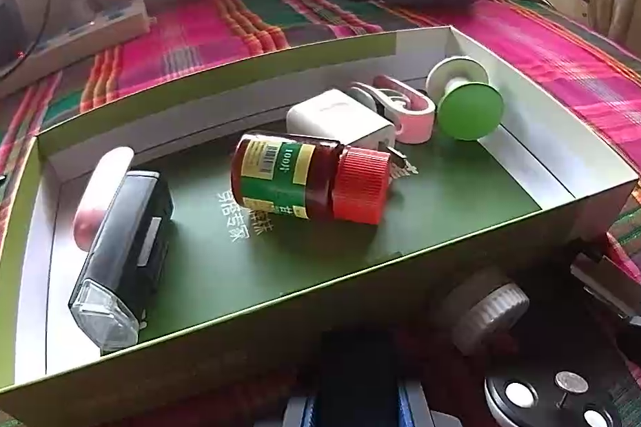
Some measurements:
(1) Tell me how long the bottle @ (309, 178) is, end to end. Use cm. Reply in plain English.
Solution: About 5.7 centimeters.
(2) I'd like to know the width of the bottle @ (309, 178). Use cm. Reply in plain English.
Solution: Something like 3.0 centimeters.
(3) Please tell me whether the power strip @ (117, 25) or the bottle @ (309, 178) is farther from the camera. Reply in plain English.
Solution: The power strip is the more distant one.
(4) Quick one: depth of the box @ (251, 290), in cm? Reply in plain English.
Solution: It's about 14.8 centimeters away.
